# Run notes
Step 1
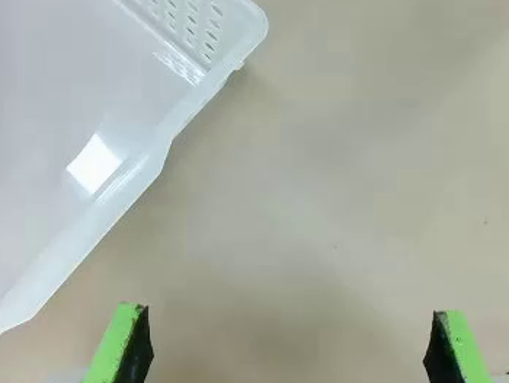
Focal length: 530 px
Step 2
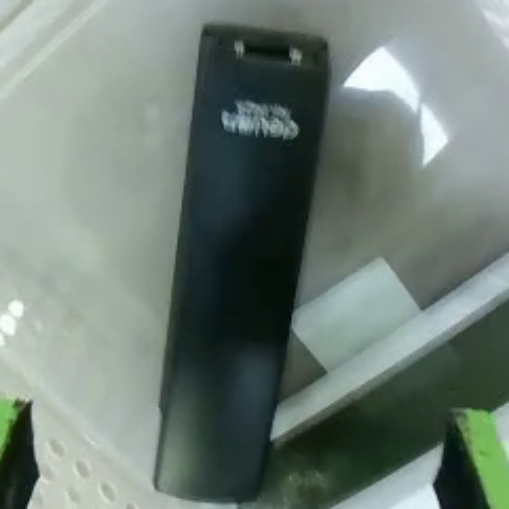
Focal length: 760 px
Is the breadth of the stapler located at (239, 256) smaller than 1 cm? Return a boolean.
False
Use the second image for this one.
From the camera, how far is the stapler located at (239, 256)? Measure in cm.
18.0
